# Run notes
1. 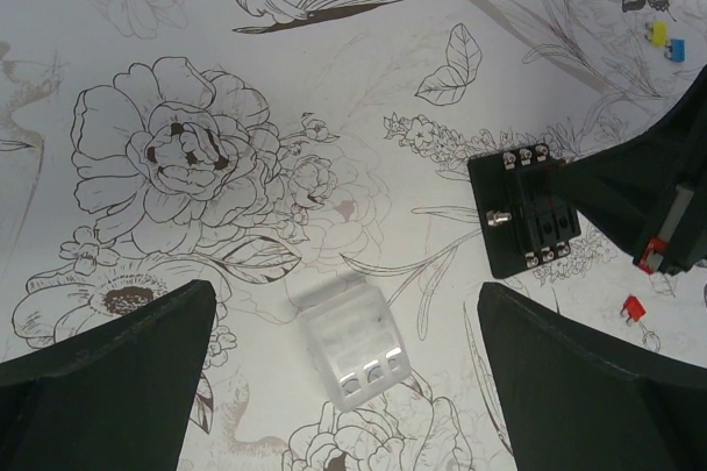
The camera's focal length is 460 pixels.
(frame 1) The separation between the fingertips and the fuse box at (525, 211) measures 20 cm.
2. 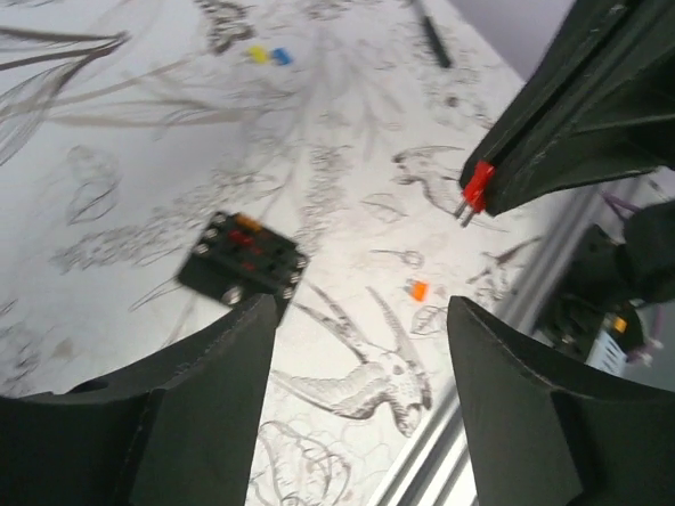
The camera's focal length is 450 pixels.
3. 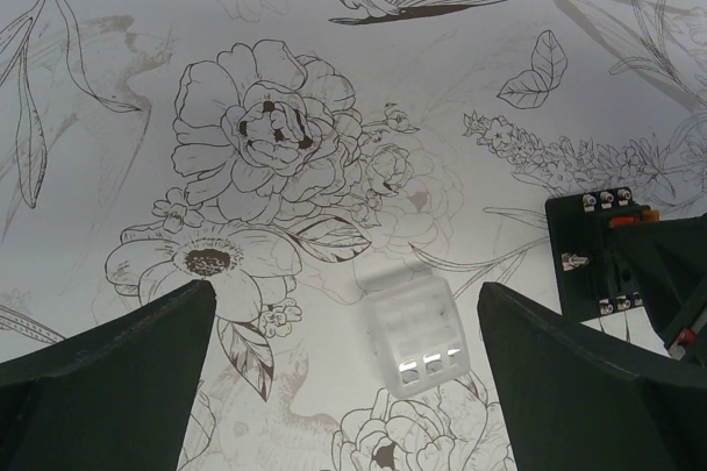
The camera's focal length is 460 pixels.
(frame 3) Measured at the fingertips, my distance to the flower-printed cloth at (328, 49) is 17 cm.
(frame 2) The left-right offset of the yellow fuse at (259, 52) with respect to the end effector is 10 cm left.
